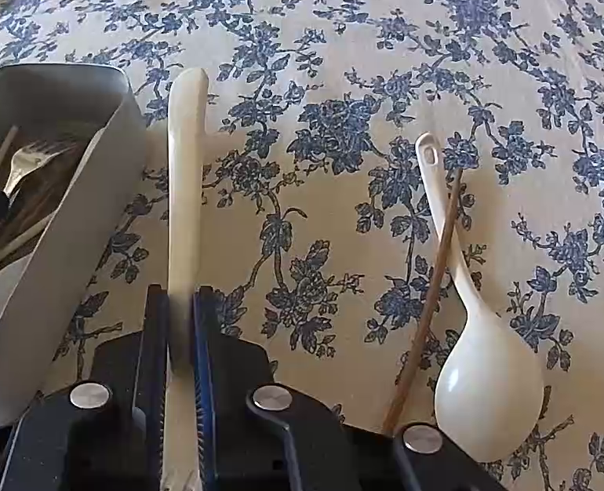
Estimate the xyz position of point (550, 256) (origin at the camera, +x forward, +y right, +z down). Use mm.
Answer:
(245, 140, 10)

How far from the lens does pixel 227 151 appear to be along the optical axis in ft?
0.94

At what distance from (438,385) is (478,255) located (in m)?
0.08

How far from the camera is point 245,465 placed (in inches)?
2.88

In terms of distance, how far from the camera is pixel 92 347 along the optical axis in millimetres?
222

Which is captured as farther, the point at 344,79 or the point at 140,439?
the point at 344,79

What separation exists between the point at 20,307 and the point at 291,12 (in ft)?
1.01

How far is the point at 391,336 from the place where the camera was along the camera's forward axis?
8.91 inches

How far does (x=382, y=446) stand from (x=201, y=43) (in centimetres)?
34.0

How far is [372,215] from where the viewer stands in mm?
261

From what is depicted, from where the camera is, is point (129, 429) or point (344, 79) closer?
point (129, 429)

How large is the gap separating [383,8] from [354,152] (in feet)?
0.54

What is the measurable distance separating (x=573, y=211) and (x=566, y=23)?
8.42 inches

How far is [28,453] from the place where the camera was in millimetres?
61

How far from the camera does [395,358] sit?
0.22 metres

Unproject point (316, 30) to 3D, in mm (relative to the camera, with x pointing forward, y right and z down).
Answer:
(344, 17, -161)

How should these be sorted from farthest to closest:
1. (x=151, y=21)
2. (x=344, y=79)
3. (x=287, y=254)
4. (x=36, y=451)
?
(x=151, y=21) > (x=344, y=79) > (x=287, y=254) > (x=36, y=451)

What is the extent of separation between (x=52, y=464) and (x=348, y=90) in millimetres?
294

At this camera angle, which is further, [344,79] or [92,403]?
[344,79]

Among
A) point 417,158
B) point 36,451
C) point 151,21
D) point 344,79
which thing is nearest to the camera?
point 36,451

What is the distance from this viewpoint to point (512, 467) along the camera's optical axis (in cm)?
19.1

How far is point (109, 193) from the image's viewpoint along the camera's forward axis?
24.0 centimetres

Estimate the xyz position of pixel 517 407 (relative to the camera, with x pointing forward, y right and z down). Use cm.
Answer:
(18.8, 9.7, 7.1)
